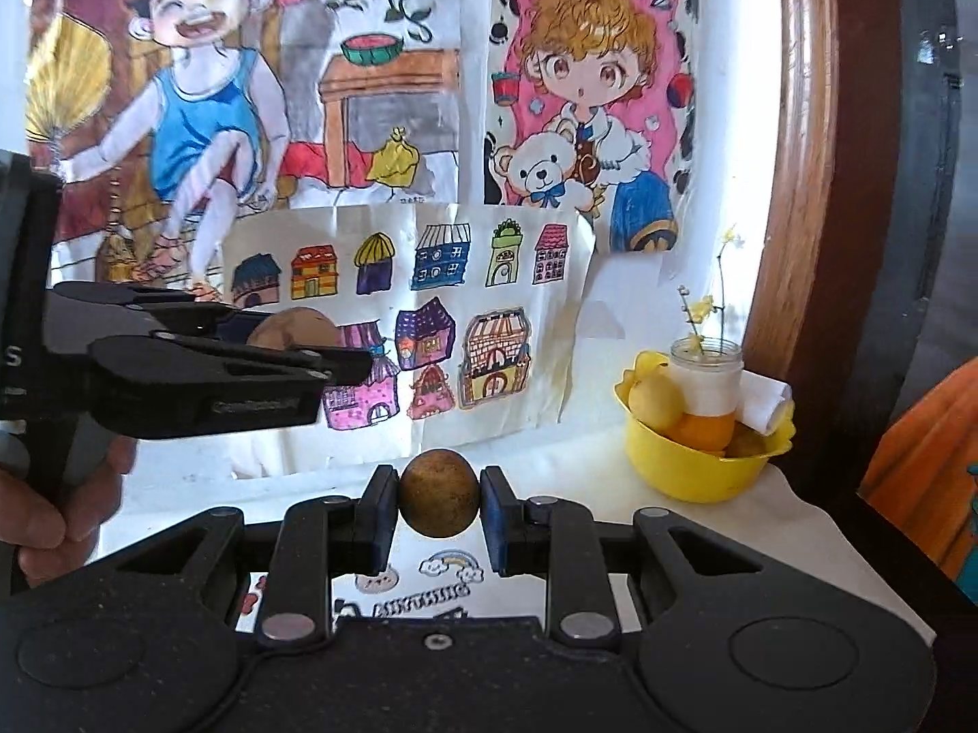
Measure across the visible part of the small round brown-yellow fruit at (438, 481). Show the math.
Real size ≈ 2.4 cm
Edges: (438, 449), (438, 537)
Apparent size = 537 − 449 = 88 px
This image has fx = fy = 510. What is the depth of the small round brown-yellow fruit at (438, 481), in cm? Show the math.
Distance from the camera = focal length × real size / apparent size = 510 × 2.4 / 88 = 13.9 cm
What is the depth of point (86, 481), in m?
0.161
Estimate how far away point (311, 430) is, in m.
0.487
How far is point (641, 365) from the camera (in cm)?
57.7
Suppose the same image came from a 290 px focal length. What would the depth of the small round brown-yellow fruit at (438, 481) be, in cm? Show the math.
Distance from the camera = focal length × real size / apparent size = 290 × 2.4 / 88 = 7.9 cm
